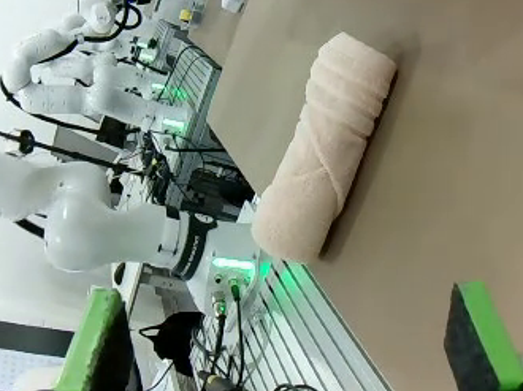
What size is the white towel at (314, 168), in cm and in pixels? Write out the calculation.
Actual size ≈ 21.3 cm
Edges: (279, 256), (364, 44)
Size in the image = √((364 - 279)² + (256 - 44)²) = 228 px
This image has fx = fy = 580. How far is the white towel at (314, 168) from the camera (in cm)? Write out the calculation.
Distance = focal length × actual size / size in the image = 580 × 21.3 / 228 = 54.2 cm
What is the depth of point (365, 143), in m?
0.540
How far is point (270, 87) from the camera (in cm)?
86.5
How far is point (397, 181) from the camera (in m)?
0.487
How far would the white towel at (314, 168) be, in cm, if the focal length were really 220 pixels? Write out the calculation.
Distance = focal length × actual size / size in the image = 220 × 21.3 / 228 = 20.6 cm
